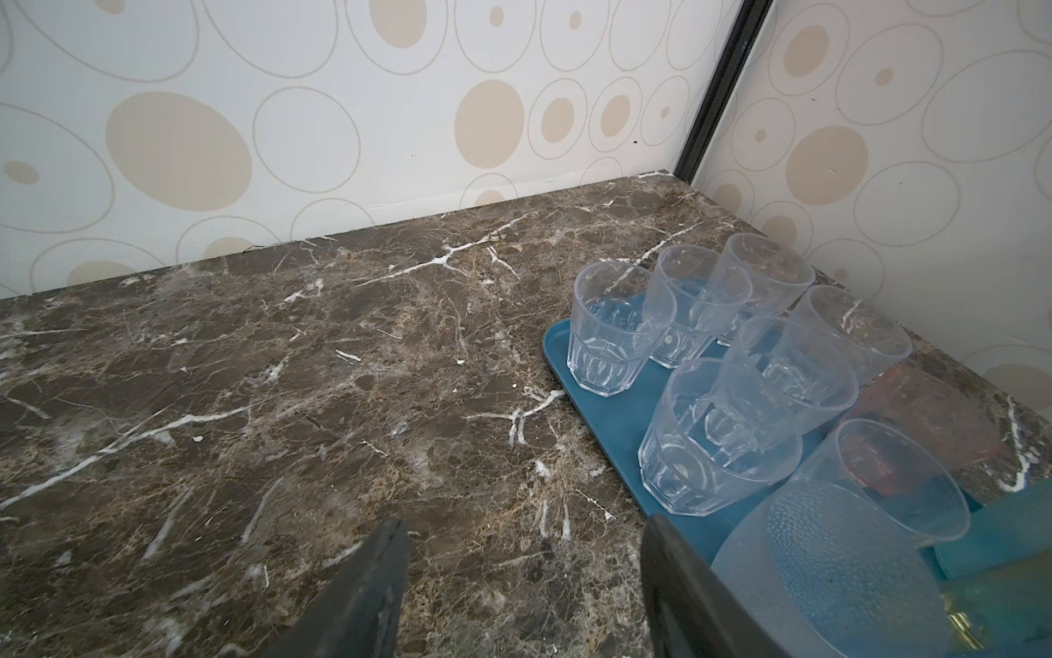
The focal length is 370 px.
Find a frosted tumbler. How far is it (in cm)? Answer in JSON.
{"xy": [622, 313], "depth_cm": 35.4}
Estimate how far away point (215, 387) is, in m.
0.308
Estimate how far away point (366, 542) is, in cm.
8.4
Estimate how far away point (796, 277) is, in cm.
37.0
